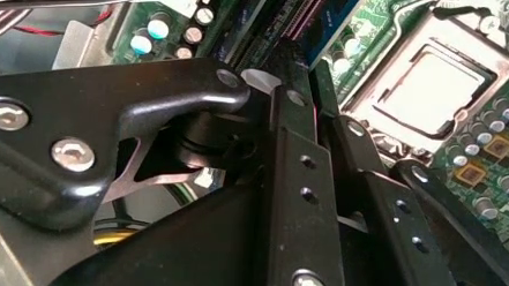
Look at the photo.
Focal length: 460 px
What gripper opening do I need for the processor socket, in meters? Round it. Return JSON.
Answer:
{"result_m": 0.06}
What's the depth to the processor socket, in meters? Round it. Return JSON.
Answer:
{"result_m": 0.18}
